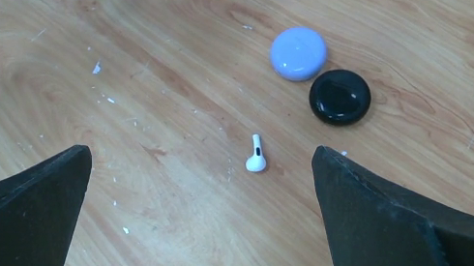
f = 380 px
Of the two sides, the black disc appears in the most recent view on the right.
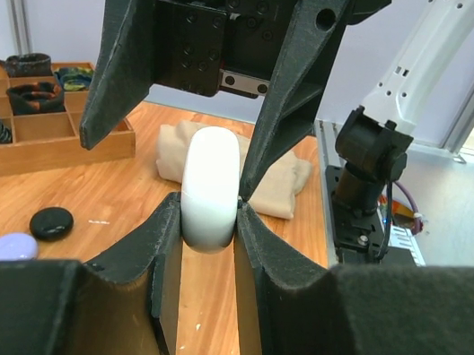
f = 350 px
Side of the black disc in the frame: left.
